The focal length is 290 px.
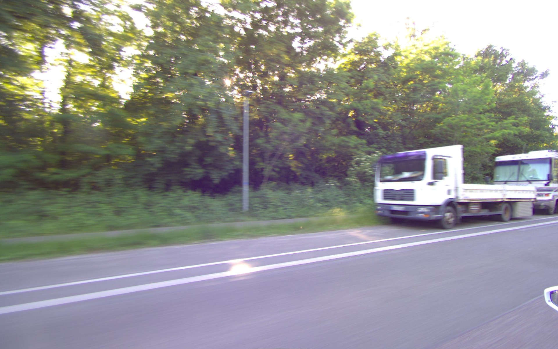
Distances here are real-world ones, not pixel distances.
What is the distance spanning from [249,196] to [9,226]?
8366 mm

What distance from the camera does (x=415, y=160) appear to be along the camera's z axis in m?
11.0

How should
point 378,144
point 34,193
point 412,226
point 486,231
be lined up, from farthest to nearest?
point 378,144
point 34,193
point 412,226
point 486,231

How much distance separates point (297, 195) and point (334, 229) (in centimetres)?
626

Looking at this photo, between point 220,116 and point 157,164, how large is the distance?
3.49m

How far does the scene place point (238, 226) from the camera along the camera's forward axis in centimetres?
878

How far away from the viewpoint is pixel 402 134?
25706 millimetres

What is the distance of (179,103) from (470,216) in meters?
13.2

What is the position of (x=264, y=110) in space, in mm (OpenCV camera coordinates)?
(-852, -3146, 14230)

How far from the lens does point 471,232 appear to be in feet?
27.5

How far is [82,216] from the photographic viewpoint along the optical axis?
32.7ft

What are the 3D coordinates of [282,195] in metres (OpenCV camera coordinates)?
(0.08, 0.96, 15.21)

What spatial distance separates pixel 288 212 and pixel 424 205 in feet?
19.4

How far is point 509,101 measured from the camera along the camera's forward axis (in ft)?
104

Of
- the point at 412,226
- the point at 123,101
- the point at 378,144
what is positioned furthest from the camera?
the point at 378,144

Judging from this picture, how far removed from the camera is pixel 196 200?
40.4 ft

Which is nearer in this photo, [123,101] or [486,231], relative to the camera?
[486,231]

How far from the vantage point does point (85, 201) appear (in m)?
10.5

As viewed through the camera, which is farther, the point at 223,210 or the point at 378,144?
the point at 378,144

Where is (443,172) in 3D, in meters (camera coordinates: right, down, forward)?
(5.74, -0.16, 10.15)

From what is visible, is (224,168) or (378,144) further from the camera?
(378,144)

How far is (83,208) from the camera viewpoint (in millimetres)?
10099

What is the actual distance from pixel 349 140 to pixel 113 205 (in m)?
13.3
